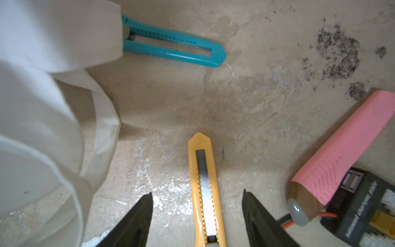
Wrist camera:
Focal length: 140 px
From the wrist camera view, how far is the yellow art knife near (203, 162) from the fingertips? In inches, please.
around 1.9 inches

